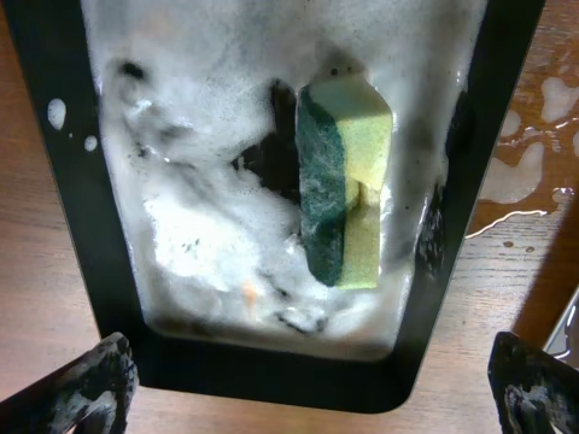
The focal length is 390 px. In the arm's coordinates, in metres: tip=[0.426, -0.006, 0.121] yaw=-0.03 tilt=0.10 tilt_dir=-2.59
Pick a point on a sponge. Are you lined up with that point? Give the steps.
Sponge: pixel (344, 125)
Spot straight below the gripper: (328, 203)
Error right in the image ≈ 0.005 m
Error up in the image ≈ 0.036 m
Image right, in the arm's axes = (cos(yaw), sin(yaw)) = (cos(-0.03), sin(-0.03)) = (1.000, -0.030)
Image up, in the arm's axes = (-sin(yaw), cos(yaw)) = (0.030, 1.000)
Move = error right · image right + error up · image up = 0.005 · (1.000, -0.030) + 0.036 · (0.030, 1.000) = (0.006, 0.036) m
Goal = tip + move = (0.426, -0.006) + (0.006, 0.036) = (0.432, 0.030) m
Distance to move = √(0.006² + 0.036²) = 0.036 m
Lined up (within 0.02 m)? 0.036 ≥ 0.02, so no
